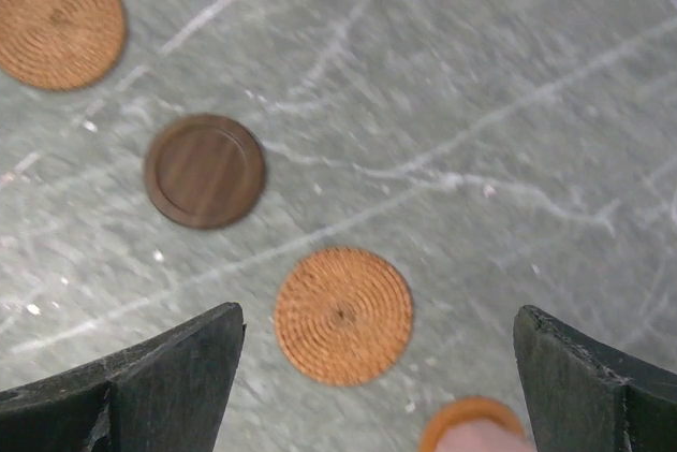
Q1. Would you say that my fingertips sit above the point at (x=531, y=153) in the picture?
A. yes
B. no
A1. B. no

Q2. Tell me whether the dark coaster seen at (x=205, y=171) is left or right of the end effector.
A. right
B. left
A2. B. left

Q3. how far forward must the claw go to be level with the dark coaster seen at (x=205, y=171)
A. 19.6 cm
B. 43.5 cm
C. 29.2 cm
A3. A. 19.6 cm

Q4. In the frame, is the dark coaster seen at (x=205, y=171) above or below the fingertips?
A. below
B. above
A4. B. above

